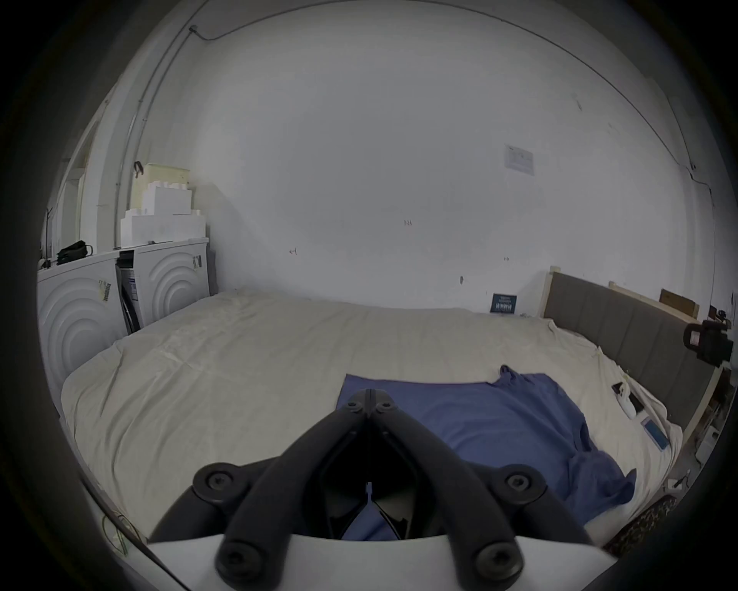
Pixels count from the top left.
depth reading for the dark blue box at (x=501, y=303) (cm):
117.0
